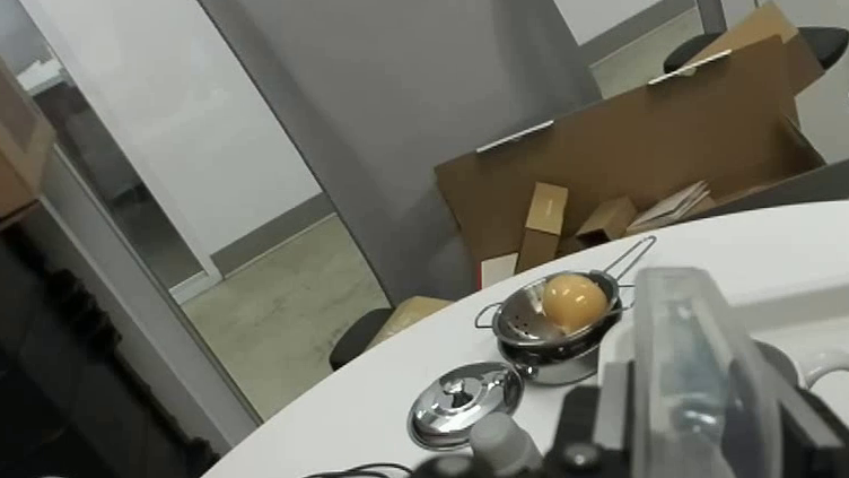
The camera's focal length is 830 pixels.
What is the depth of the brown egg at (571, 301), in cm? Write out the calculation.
Real span ≈ 4.6 cm
Edges: (552, 321), (593, 280)
Apparent span = √((593 - 552)² + (321 - 280)²) = 58 px
Depth = focal length · real span / apparent span = 830 · 4.6 / 58 = 65.8 cm
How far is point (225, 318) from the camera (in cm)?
316.1
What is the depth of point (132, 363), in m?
1.222
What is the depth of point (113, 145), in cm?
313.0
